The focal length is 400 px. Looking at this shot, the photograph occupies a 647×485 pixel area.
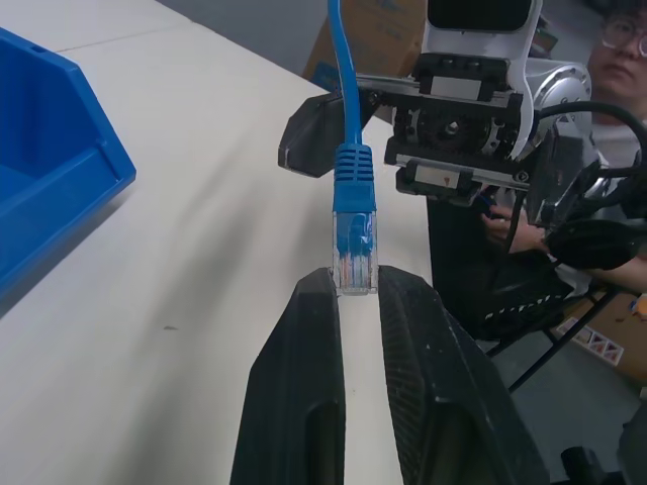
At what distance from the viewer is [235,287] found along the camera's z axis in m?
0.257

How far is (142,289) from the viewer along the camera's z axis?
226mm

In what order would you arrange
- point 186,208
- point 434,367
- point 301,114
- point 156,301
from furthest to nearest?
point 186,208
point 156,301
point 301,114
point 434,367

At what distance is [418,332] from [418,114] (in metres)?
0.140

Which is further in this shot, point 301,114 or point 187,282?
point 187,282

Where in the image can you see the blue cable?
[353,244]

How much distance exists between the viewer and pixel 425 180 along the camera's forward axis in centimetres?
19.6

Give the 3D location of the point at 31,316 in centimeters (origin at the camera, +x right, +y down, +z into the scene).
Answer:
(-13.9, 3.5, 18.8)

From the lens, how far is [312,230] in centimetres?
34.0

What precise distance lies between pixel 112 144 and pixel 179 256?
0.259 feet

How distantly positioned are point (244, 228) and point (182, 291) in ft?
0.272

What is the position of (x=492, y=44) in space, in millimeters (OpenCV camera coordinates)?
(75, -88, 174)

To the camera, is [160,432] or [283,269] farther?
[283,269]

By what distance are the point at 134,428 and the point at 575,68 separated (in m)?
0.312

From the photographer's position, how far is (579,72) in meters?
0.244

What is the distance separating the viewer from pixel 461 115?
0.176 m

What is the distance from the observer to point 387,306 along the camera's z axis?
3.43 inches

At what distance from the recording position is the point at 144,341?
7.99 inches
